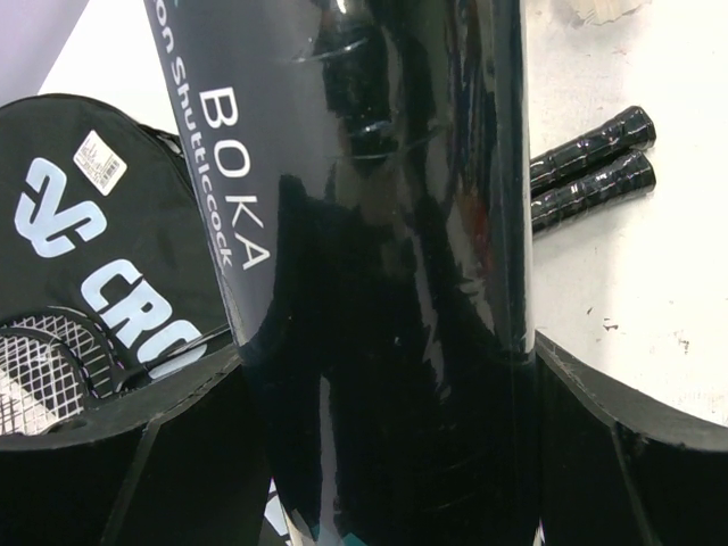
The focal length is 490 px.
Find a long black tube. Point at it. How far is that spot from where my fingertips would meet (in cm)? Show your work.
Where the fingertips would meet: pixel (402, 335), depth ≈ 14.9 cm
Long black tube: pixel (349, 107), depth ≈ 7.6 cm
Forward = object depth − fingertip depth = 7.6 − 14.9 = -7.3 cm
Right of the fingertips ≈ -0.6 cm
Down from the fingertips ≈ -4.3 cm
Total distance = √(forward² + right² + down²) = √((-7.3)² + (-0.6)² + (-4.3)²) = 8.5 cm
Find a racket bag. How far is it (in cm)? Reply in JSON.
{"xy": [72, 232], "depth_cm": 43.0}
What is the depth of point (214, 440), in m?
0.097
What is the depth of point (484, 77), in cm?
8.2
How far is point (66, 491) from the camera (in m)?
0.057
